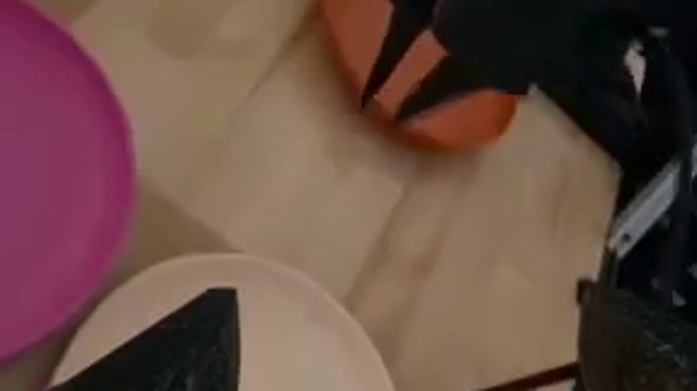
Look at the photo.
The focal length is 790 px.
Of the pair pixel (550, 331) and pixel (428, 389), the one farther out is pixel (550, 331).
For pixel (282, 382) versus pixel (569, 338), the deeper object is pixel (569, 338).
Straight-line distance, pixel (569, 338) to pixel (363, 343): 25.8 cm.
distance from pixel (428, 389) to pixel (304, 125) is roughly 20.5 cm
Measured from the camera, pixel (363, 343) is 44.8 cm away.
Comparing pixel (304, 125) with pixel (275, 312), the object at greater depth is pixel (304, 125).
